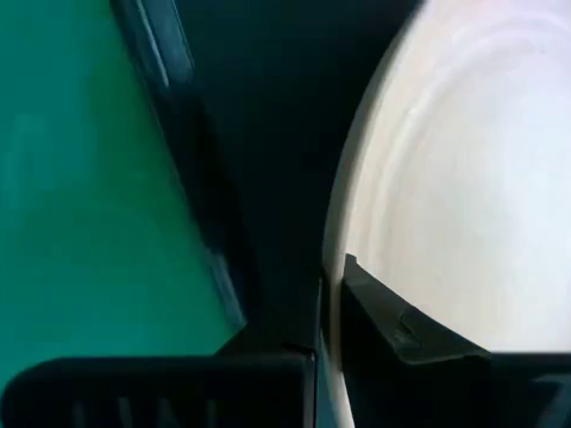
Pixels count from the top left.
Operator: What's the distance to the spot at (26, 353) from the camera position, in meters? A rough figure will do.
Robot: 0.15 m
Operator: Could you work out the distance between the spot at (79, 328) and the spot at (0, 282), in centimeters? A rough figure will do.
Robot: 3 cm
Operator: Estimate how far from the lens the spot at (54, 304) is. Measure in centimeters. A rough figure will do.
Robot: 15 cm
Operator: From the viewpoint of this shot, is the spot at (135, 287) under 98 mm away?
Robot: nope
